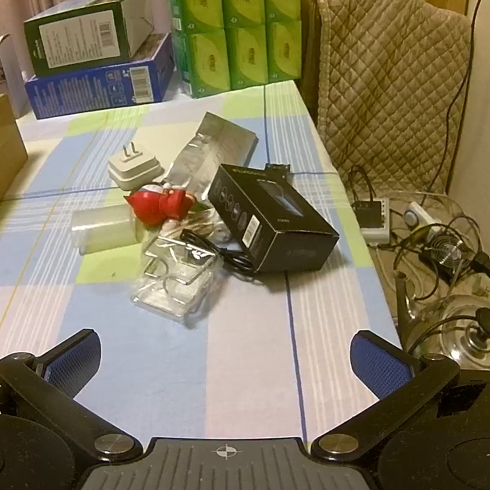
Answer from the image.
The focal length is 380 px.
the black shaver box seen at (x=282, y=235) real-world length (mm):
141
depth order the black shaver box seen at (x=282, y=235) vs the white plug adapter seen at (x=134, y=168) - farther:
white plug adapter
